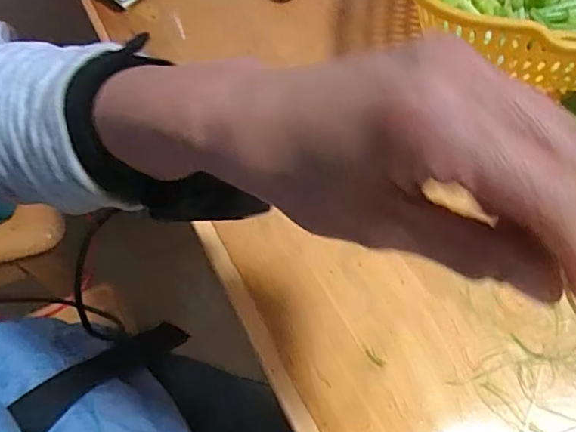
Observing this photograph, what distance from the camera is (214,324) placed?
1.195m

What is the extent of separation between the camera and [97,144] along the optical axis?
23.9cm

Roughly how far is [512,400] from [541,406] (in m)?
0.016

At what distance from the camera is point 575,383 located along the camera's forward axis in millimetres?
295

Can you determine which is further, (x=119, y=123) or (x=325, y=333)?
(x=325, y=333)

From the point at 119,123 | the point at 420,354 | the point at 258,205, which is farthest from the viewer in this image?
the point at 420,354

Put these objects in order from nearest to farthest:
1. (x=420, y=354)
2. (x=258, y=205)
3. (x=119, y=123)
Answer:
1. (x=119, y=123)
2. (x=258, y=205)
3. (x=420, y=354)

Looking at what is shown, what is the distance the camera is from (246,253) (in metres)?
0.351

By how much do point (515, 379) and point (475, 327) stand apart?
3.5cm

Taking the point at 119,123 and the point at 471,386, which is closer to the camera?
the point at 119,123

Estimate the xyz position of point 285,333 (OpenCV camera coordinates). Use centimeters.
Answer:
(0.0, 7.0, 32.4)

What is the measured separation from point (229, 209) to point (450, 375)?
0.158m

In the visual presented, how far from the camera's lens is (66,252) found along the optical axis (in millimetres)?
800

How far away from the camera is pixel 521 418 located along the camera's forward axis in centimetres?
28.8

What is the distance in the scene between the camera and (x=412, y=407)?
295 millimetres

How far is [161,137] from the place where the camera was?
0.638 ft

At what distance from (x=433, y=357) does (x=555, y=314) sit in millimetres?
81

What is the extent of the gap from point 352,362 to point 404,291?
53 mm

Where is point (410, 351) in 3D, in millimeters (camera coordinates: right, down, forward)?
(72, 79, 309)

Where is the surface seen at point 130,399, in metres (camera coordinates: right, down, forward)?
(-0.113, 0.134, 0.406)

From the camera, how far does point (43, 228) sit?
0.781 metres

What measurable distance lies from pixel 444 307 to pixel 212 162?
7.69 inches
